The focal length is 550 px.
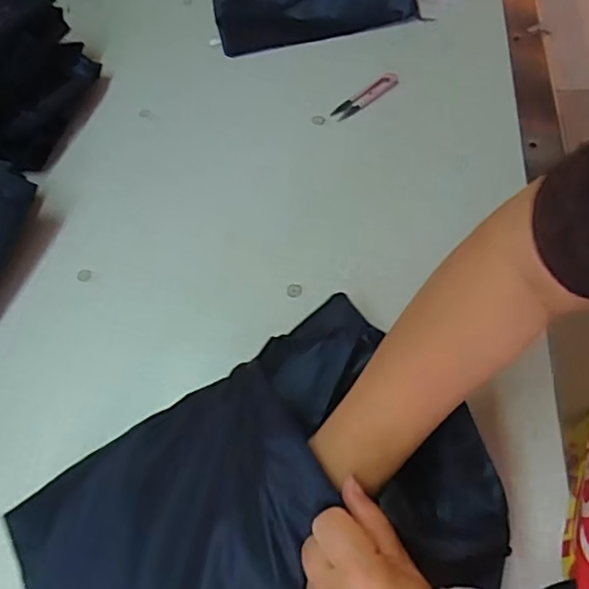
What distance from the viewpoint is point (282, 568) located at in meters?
0.330

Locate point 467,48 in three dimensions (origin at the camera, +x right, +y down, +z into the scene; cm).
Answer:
(24.8, -35.5, 76.9)

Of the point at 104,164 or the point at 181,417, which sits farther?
the point at 104,164

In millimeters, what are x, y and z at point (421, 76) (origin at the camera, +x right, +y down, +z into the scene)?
(168, -291, 712)

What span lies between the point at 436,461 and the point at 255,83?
1.850ft

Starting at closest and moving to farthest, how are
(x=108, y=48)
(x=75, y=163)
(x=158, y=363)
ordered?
(x=158, y=363), (x=75, y=163), (x=108, y=48)

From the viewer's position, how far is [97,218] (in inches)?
24.42

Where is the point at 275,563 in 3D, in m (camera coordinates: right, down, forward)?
(-0.011, 0.160, 0.332)

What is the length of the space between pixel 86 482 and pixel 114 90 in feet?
1.713

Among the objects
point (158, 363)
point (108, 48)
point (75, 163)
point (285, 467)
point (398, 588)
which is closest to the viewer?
point (398, 588)

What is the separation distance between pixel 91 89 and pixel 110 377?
39.4 centimetres

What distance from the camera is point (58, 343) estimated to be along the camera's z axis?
1.756 ft

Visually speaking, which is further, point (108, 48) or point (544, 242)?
point (108, 48)

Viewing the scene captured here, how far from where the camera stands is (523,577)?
16.18 inches

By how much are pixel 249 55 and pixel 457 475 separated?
24.02 inches

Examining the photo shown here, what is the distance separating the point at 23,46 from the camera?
2.048ft

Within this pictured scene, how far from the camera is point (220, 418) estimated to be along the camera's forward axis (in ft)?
1.291

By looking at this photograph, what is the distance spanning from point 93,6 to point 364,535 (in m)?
0.831

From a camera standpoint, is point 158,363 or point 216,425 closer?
point 216,425

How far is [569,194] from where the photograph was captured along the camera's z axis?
28.6cm

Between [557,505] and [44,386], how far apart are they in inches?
17.85

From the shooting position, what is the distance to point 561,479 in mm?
438

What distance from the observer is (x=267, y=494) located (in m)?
0.347
